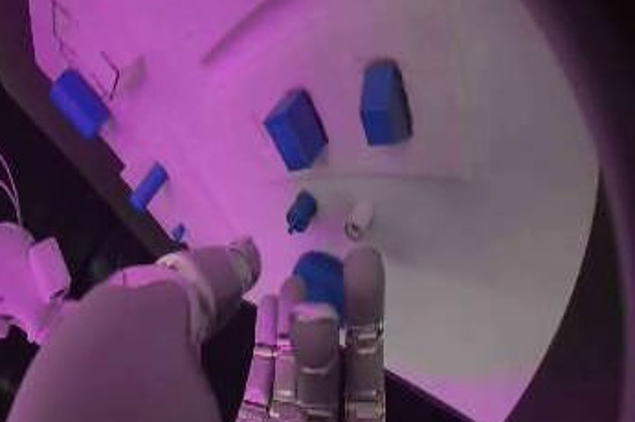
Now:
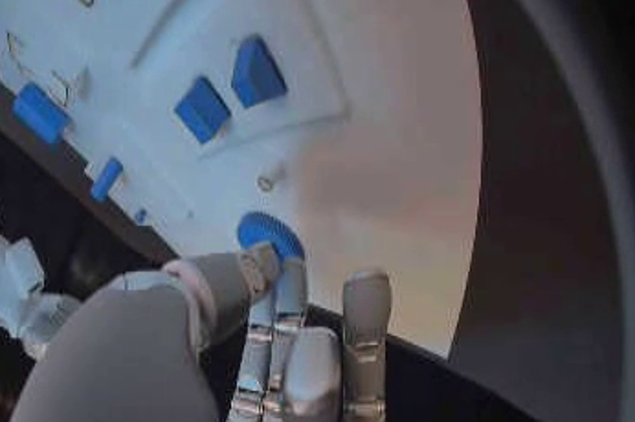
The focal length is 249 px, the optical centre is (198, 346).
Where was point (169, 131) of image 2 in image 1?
[237, 145]
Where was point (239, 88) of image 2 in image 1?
[368, 121]
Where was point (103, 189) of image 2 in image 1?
[144, 199]
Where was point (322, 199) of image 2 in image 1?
[407, 257]
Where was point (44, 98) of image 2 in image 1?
[86, 86]
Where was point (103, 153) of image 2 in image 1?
[147, 157]
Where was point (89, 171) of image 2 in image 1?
[125, 175]
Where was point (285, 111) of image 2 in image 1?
[403, 157]
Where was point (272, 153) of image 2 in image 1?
[363, 196]
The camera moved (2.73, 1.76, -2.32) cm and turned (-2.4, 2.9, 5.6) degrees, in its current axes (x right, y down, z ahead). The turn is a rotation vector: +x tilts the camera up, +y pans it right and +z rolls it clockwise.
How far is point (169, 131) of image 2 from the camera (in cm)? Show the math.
Match in image 1: (237, 145)
Lens distortion: too large to triangulate
Estimated depth ≈ 14.8 cm
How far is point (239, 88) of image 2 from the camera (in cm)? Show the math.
Match in image 1: (368, 121)
Lens distortion: too large to triangulate
Estimated depth ≈ 7.3 cm
